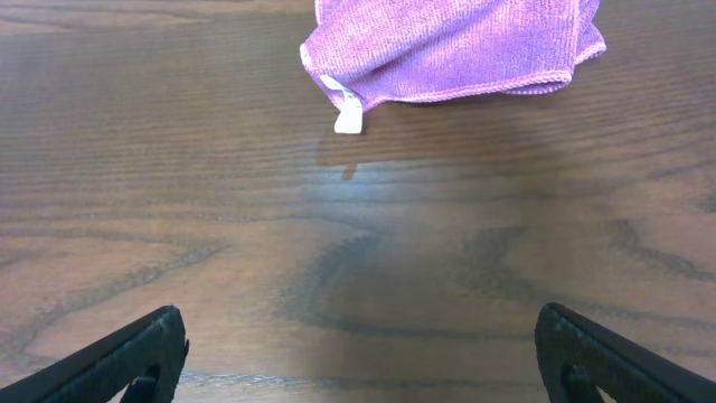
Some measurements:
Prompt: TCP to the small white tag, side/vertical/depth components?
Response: 0.4 centimeters to the left, 2.5 centimeters up, 13.7 centimeters forward

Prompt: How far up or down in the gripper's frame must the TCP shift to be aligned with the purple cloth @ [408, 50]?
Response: 6.3 centimeters up

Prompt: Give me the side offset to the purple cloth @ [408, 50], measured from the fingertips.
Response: 2.7 centimeters to the right

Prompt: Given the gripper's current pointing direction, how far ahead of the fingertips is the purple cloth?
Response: 13.2 centimeters

